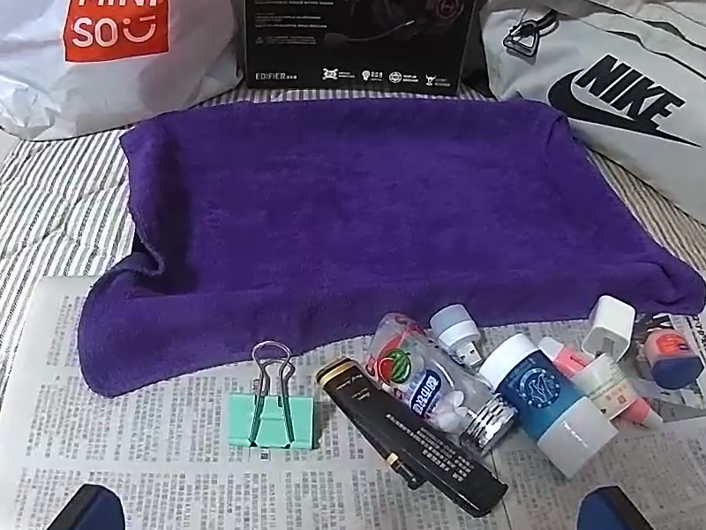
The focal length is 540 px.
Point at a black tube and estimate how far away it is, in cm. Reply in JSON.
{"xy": [410, 451], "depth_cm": 24.5}
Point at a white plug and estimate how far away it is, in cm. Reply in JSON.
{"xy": [611, 325], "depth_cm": 29.6}
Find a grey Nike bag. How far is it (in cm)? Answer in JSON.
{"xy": [679, 111], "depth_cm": 36.8}
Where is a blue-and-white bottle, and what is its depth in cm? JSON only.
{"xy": [547, 403], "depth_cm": 25.3}
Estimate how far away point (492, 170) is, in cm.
41.7
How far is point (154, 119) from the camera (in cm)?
37.8
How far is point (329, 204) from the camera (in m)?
0.374
